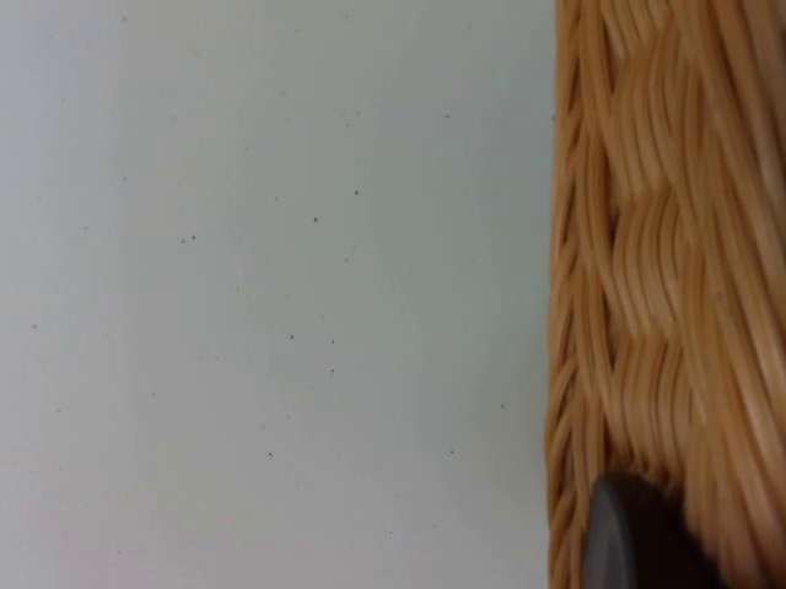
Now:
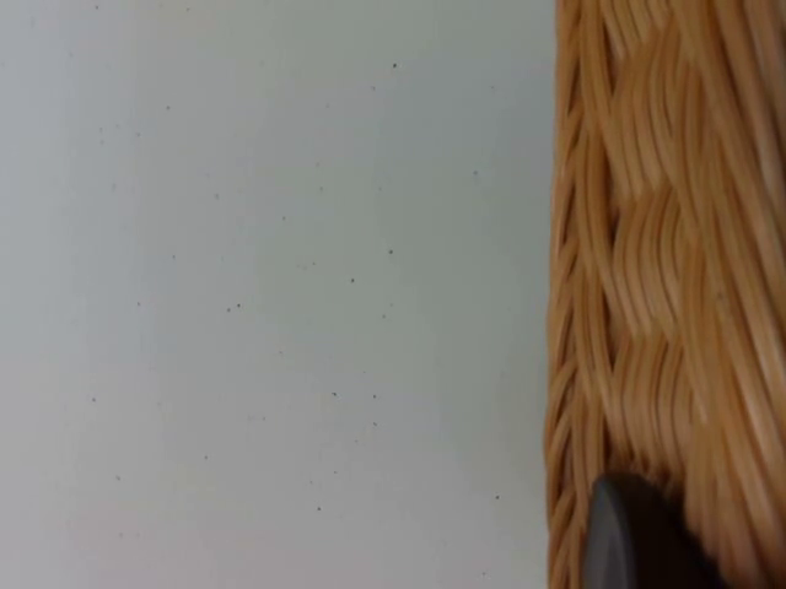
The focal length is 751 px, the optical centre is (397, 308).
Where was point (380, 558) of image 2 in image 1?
[327, 510]
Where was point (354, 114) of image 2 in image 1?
[323, 49]
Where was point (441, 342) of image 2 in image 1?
[401, 294]
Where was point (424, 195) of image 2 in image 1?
[392, 140]
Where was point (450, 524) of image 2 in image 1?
[400, 478]
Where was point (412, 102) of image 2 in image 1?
[384, 41]
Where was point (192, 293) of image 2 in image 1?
[141, 226]
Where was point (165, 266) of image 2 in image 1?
[113, 195]
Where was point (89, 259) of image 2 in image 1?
[30, 182]
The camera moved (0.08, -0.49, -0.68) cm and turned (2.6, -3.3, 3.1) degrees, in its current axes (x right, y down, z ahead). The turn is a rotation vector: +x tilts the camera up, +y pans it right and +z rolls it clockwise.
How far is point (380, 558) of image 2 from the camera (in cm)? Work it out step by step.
Same point in image 1: (327, 510)
Lens distortion: small
Without the rotation = (327, 510) rotated by (-2.6, 3.3, -3.1) degrees = (382, 549)
Shift in y = 549 - 558 = -9 px, too small to triangulate
Estimated depth ≈ 21.2 cm
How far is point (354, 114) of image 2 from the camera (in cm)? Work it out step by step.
Same point in image 1: (323, 49)
Lens distortion: small
Without the rotation = (323, 49) rotated by (-2.6, 3.3, -3.1) degrees = (354, 91)
Shift in y = 91 - 114 = -23 px
Pixels from centre = 91 - 308 = -217 px
Depth = (focal length * move down - pixels from centre * move ahead) / shift = (751 * (-0.49) - (-217) * (-0.68)) / (-23) = (-367.99 - 147.56) / (-23) = -515.55 / (-23) = 22.4 cm
